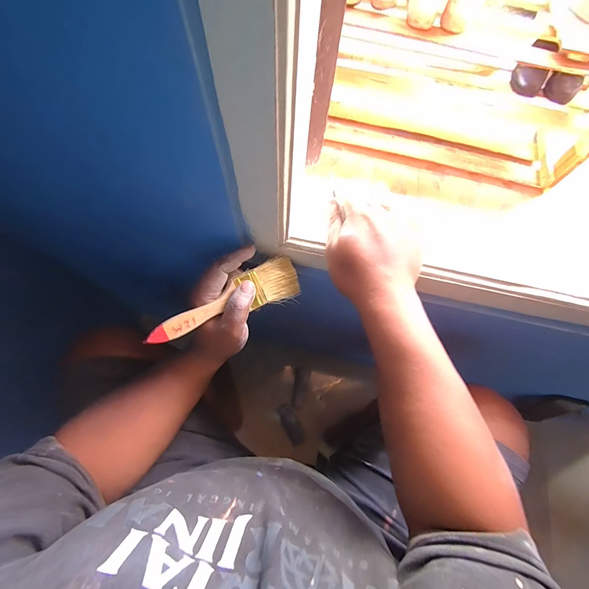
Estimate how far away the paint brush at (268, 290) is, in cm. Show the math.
Opposite edges: (143, 342), (299, 286)
Physical size across the line of sight ~ 18.4 cm
Size in pixels = sqrt((299 - 143)**2 + (342 - 286)**2) = 166 px
Focal length ~ 290 px
Depth = focal length * physical size / size in pixels = 290 * 18.4 / 166 = 32.1 cm
